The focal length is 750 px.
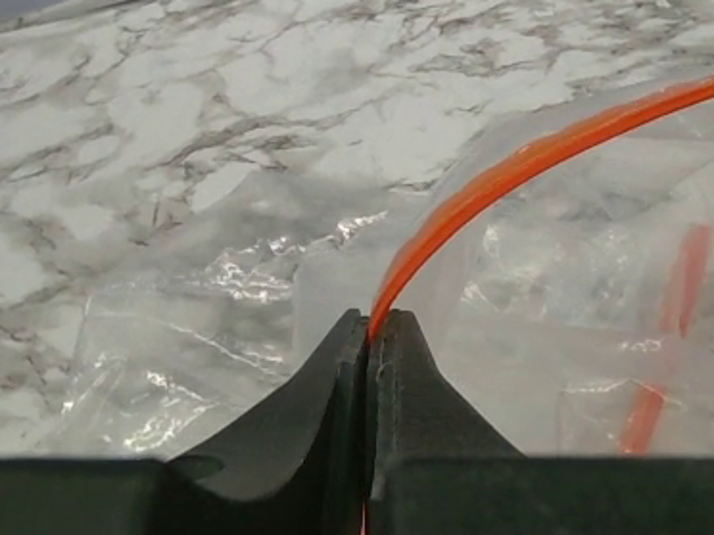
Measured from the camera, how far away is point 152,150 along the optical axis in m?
0.56

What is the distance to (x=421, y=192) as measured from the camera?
474 mm

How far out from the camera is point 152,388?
17.24 inches

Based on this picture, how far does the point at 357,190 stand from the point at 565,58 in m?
0.18

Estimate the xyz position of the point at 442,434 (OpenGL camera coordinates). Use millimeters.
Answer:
(10, -19, -85)

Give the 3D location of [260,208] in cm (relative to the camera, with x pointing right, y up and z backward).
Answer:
(-6.3, 3.9, -49.9)

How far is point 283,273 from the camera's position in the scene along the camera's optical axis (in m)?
0.46

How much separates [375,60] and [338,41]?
1.70 inches

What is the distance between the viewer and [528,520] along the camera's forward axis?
3.2 cm

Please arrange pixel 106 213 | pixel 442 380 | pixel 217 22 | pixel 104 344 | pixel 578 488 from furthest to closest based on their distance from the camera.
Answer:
pixel 217 22 → pixel 106 213 → pixel 104 344 → pixel 442 380 → pixel 578 488

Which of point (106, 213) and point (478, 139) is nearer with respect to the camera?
point (478, 139)

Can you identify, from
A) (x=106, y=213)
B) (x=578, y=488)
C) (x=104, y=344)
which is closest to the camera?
(x=578, y=488)

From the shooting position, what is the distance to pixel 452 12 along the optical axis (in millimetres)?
574

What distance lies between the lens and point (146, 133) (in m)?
0.57

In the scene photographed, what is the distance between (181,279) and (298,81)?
18.3 cm

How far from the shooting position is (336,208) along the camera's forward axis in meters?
0.48

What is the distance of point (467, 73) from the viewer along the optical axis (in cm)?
52.8

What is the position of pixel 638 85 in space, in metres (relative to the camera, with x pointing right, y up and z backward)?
(0.184, 0.119, -0.476)

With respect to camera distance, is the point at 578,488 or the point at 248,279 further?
the point at 248,279

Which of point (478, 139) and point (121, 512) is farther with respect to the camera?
point (478, 139)

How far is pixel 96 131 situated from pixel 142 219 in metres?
0.12

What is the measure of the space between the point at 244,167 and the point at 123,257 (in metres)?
0.10

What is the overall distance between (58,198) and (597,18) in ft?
1.35
